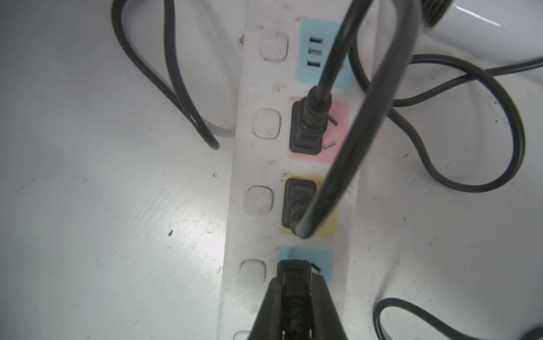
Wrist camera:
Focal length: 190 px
Input: How long would a straight line from the black plug at 310,111 to the power strip at 291,30 be?
(A) 61 mm
(B) 96 mm
(C) 39 mm
(D) 25 mm
Output: (A)
Input: Would you say the button at 274,40 is wider than 30 mm?
(A) No
(B) Yes
Output: (A)
Input: What's farther from the viewpoint: the button at 274,40 or the black plug at 310,111?
(A) the black plug
(B) the button
Output: (B)
Input: Report the depth value at the power strip at 291,30.
(A) 164 mm
(B) 78 mm
(C) 237 mm
(D) 113 mm
Output: (D)
